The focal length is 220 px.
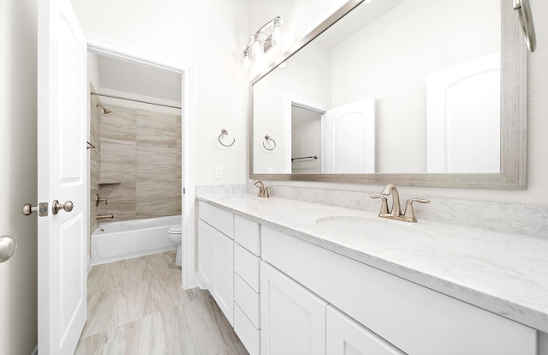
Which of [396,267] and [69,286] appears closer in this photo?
[396,267]

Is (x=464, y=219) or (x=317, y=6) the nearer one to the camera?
(x=464, y=219)

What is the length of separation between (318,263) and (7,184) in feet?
4.04

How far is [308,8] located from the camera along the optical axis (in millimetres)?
1531

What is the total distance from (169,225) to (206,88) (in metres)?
1.95

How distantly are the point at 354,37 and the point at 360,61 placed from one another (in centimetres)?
15

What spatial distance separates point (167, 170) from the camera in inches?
136

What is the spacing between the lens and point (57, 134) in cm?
99

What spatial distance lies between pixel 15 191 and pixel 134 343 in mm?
991

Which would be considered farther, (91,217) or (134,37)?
(91,217)

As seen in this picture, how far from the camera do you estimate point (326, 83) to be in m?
1.38

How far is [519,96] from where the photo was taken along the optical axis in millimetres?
698

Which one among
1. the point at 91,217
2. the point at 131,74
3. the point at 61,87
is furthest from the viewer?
the point at 131,74

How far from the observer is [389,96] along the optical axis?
1060 millimetres

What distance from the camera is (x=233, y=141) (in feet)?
6.85

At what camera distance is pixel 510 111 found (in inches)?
28.2

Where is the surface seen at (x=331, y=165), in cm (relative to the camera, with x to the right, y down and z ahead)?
(36, -7, 137)

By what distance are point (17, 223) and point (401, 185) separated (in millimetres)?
1691

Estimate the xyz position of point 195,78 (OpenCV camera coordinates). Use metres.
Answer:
(-0.67, -0.84, 1.90)

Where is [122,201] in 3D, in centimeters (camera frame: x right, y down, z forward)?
(-209, 33, 308)

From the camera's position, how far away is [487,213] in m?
0.76

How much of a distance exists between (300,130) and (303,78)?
367 mm

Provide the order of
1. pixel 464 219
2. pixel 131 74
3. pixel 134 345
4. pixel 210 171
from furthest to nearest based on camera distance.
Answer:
pixel 131 74 → pixel 210 171 → pixel 134 345 → pixel 464 219
